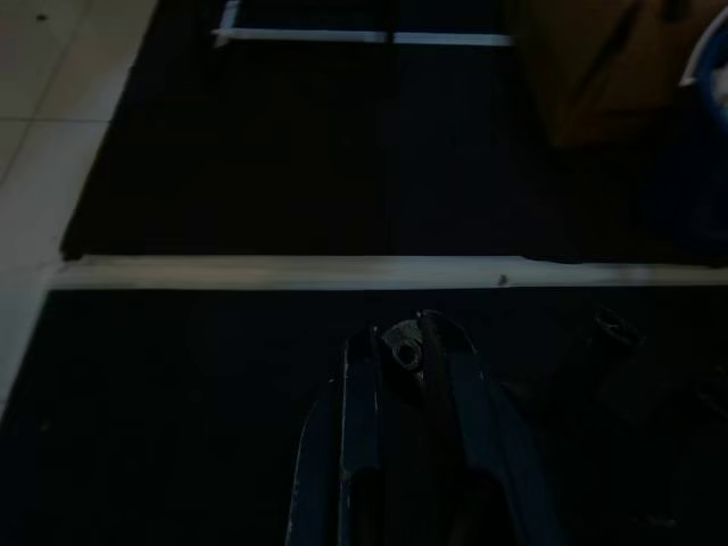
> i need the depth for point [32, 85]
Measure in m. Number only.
0.995
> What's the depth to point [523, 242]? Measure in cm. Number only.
75.6
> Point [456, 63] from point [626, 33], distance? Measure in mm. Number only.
399
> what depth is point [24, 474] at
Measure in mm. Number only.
608
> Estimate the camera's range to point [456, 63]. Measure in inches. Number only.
37.9
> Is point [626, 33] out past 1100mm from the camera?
nope
